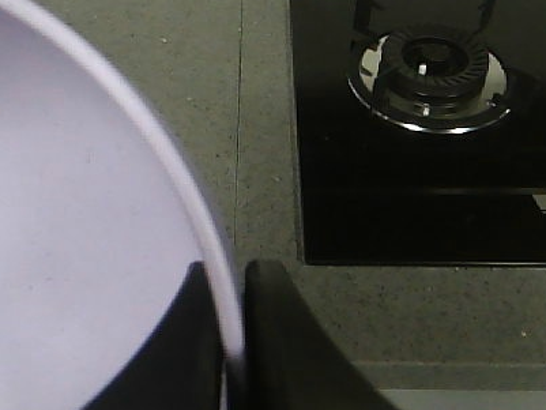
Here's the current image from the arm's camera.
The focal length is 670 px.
What depth would a depth sensor at the camera report for pixel [418, 384]?
Estimated at 50.9 centimeters.

How far does the camera sit from pixel [283, 356]?
Somewhere near 8.7 centimeters.

Distance of pixel [319, 170] from the lens?
About 62.2 centimeters.

